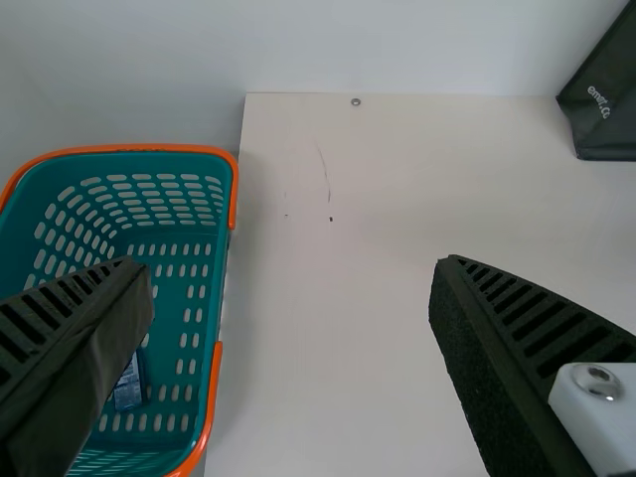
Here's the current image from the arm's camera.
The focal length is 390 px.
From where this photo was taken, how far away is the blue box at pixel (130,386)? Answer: 514 millimeters from the camera.
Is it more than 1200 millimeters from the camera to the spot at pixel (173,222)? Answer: no
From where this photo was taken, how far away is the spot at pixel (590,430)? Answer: That's 57 millimeters.
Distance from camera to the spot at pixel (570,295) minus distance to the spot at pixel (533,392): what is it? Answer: Around 392 millimeters deeper.
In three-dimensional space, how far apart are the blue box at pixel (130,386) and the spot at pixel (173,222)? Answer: It's about 250 millimeters.
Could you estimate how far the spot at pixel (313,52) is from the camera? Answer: 540 millimeters from the camera.
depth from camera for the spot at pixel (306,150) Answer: Roughly 553 millimeters from the viewpoint.
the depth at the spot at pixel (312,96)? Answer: It's 600 millimeters away.
